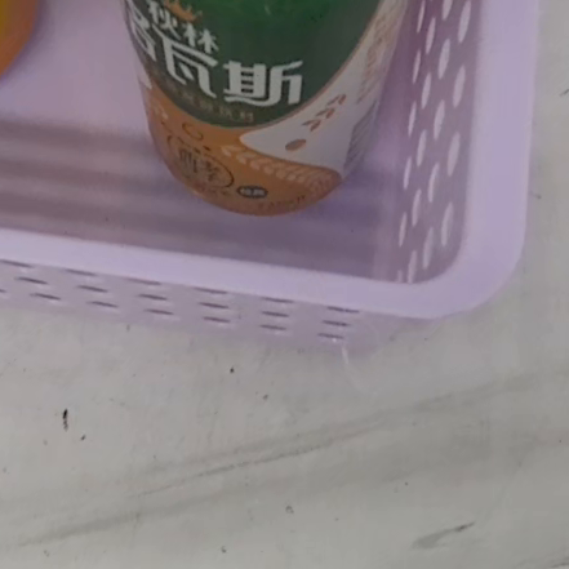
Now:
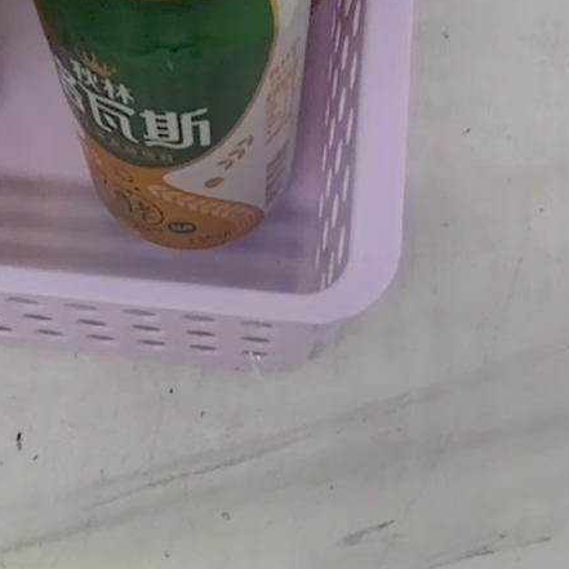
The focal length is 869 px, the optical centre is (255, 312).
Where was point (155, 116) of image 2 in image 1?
[241, 69]
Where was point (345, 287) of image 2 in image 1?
[453, 278]
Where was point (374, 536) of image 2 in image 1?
[451, 539]
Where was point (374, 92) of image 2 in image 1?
[495, 49]
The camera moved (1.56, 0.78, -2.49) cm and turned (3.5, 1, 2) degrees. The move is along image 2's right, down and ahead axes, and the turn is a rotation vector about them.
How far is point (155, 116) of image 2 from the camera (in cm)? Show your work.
Match in image 1: (241, 69)
Lens distortion: small, but non-square pixels can throw off triangulation
Depth by eye ≈ 20.3 cm
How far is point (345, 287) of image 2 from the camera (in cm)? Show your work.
Match in image 1: (453, 278)
Lens distortion: small
Corrected for the turn = (453, 278) rotated by (-3.5, -1, -2) degrees = (437, 325)
Shift in x = 437 - 345 = 92 px
Pixels from centre = 437 - 255 = 182 px
Depth = (focal length * move right - pixels from centre * move ahead) / shift = (869 * 1.56 - 182 * (-2.49)) / 92 = (1355.64 - (-453.18)) / 92 = 1808.82 / 92 = 19.7 cm
